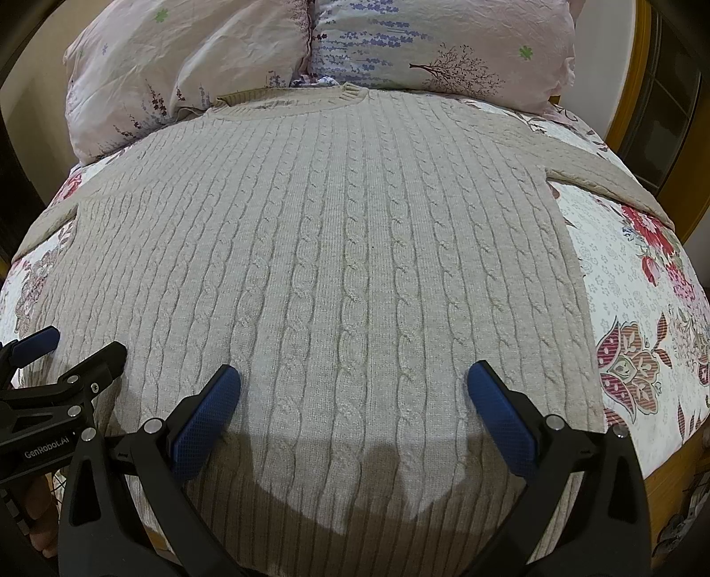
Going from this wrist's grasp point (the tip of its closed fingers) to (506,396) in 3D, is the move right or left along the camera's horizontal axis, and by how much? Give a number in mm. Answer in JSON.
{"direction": "right", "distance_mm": 52}

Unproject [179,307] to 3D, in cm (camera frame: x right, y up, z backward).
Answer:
(-9.7, -0.9, -13.0)

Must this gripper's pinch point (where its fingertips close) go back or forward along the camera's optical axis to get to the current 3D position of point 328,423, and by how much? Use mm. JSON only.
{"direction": "back", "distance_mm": 28}

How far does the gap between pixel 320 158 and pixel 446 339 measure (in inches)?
6.62

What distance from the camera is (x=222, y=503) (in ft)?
0.261

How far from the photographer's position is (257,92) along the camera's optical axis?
0.987 feet

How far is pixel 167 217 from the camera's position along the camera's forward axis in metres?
0.173

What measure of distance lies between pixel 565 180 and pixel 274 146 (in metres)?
0.295

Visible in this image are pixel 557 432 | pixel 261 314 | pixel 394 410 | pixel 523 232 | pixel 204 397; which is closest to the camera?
pixel 557 432

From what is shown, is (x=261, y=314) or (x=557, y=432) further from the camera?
(x=261, y=314)

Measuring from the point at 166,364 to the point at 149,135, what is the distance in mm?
441

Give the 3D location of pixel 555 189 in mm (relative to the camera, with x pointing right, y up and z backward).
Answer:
(191, 97, -192)

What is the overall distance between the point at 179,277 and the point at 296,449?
0.118 metres

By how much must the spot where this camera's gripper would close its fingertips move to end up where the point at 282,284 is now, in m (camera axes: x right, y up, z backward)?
(-0.038, 0.040, -0.007)

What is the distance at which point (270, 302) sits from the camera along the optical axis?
13.0 centimetres

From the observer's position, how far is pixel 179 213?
173 millimetres

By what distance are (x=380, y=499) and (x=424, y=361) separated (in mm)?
62

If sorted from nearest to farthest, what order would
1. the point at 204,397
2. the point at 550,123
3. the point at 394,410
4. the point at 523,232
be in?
the point at 204,397, the point at 394,410, the point at 523,232, the point at 550,123

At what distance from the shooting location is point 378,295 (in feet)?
0.429

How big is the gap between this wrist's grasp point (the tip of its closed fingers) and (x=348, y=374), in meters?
0.018

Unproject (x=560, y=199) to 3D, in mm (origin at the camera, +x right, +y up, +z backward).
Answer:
(185, 82, -182)

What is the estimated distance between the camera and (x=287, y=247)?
149 mm

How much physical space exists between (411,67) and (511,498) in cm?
46.4

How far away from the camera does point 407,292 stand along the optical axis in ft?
0.430

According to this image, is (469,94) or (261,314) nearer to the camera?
(261,314)

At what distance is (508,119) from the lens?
276 mm

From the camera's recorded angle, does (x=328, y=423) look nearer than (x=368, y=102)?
Yes
